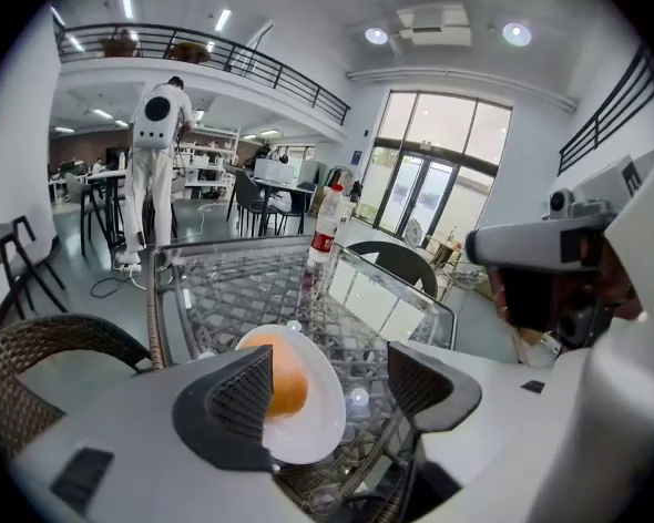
- the spot at (x=400, y=250) distance from lens: 2.9 feet
- the spot at (x=373, y=170) range from camera: 14.6 feet
- the spot at (x=200, y=246) camera range: 1.3 feet
